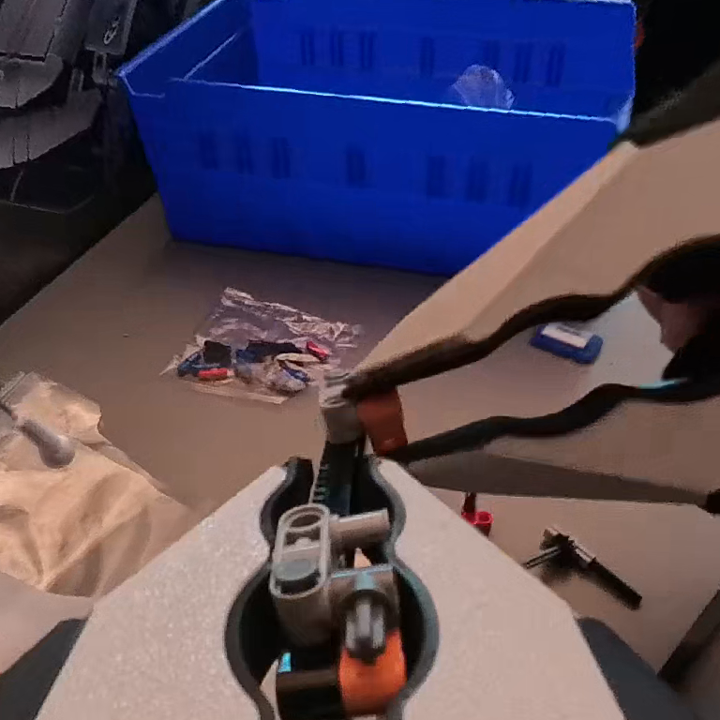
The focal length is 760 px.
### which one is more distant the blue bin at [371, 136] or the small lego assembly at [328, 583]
The blue bin is more distant.

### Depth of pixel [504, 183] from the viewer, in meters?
The depth is 0.455 meters.

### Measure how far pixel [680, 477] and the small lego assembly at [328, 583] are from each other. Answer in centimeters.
My estimate is 8.0 centimeters.

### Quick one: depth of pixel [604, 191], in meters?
About 0.144 meters.

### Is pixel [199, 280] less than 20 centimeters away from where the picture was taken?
no

